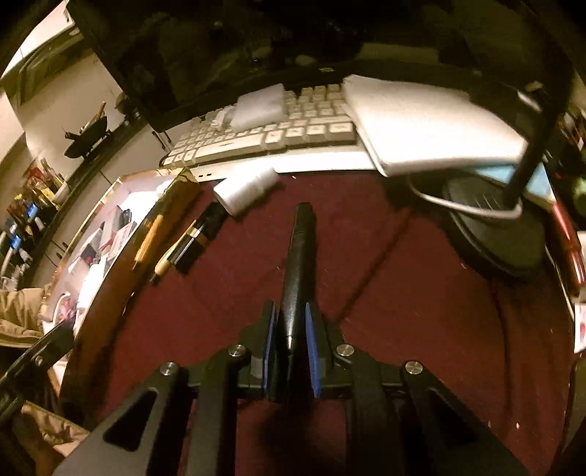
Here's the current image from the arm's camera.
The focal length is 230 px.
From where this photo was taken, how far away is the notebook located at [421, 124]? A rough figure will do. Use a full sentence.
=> The camera is separated from the notebook located at [421, 124] by 15 centimeters.
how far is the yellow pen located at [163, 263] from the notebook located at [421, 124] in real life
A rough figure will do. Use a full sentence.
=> The distance from the notebook located at [421, 124] to the yellow pen located at [163, 263] is 27 centimeters.
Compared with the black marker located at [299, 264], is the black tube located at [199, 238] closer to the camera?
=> Nope
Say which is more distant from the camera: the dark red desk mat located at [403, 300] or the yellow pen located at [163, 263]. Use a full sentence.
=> Of the dark red desk mat located at [403, 300] and the yellow pen located at [163, 263], the one with the larger depth is the yellow pen.
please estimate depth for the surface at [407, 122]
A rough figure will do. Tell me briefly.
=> The surface at [407, 122] sits 16 centimeters from the camera.
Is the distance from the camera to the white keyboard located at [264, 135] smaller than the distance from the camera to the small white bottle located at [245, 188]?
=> Nope
